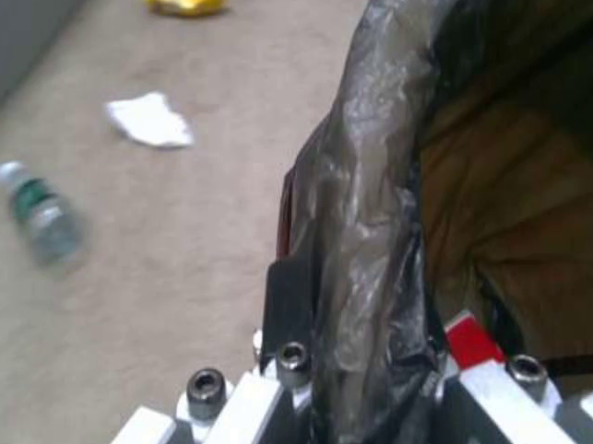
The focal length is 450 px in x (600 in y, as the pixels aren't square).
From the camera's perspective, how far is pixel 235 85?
782 millimetres

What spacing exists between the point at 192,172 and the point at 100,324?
0.724 ft

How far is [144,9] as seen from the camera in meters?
0.97

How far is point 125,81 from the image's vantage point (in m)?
0.80

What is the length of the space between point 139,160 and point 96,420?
0.33 m

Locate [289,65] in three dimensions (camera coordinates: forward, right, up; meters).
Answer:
(0.827, -0.014, 0.213)

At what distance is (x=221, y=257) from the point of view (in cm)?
50.4

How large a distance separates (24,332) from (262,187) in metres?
0.30

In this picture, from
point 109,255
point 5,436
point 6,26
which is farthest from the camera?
point 6,26

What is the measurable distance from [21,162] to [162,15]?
0.42 meters

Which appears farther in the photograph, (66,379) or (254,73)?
(254,73)

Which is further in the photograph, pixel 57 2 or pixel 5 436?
pixel 57 2

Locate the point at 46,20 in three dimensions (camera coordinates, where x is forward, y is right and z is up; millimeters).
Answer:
(863, -482, 291)

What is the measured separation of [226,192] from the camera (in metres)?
0.58

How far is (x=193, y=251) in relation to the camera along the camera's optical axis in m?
0.51

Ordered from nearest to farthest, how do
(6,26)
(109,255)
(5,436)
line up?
(5,436) < (109,255) < (6,26)

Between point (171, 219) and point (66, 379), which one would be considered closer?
point (66, 379)

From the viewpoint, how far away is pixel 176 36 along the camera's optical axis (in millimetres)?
904

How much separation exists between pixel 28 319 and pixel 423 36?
46.2 cm

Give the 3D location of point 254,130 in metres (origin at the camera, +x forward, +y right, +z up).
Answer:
(0.687, -0.065, 0.104)

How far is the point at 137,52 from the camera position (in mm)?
869

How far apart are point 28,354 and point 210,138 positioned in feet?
1.11

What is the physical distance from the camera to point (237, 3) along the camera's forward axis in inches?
39.07
